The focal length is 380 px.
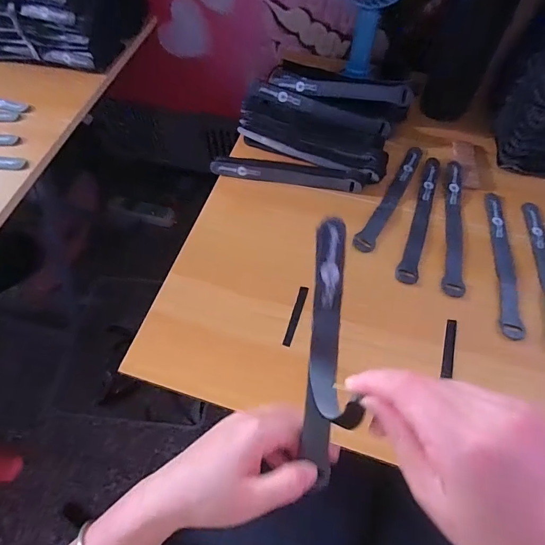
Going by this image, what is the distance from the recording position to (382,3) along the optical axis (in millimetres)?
556

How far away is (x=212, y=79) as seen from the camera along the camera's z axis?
1084 millimetres

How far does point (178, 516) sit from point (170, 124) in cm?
104.7

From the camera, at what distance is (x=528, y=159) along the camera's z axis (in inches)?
20.27

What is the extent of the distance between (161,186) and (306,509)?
96.5 cm

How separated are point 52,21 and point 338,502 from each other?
2.554 ft

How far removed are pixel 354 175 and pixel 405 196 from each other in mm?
77

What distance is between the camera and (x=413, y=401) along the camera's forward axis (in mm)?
188

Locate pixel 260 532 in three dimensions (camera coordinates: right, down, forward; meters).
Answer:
(-0.013, 0.278, 0.408)

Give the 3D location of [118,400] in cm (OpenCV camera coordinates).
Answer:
(-36.3, 30.1, 89.9)

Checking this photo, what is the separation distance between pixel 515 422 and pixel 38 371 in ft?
3.089

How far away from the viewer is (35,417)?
83.6 cm

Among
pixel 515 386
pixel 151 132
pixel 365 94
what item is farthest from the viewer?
pixel 151 132

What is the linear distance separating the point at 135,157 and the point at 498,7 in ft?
2.883

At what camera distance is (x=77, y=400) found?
2.855 feet

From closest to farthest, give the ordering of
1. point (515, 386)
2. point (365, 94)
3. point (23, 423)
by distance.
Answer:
point (515, 386) < point (365, 94) < point (23, 423)

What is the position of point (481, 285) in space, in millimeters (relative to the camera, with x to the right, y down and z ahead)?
(240, 15, 439)

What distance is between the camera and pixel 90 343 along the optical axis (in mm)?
884

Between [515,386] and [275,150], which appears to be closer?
[515,386]

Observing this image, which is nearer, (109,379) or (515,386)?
(515,386)

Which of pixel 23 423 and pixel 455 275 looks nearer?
pixel 455 275

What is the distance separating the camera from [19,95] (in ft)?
2.509

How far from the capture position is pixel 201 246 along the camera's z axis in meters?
0.477
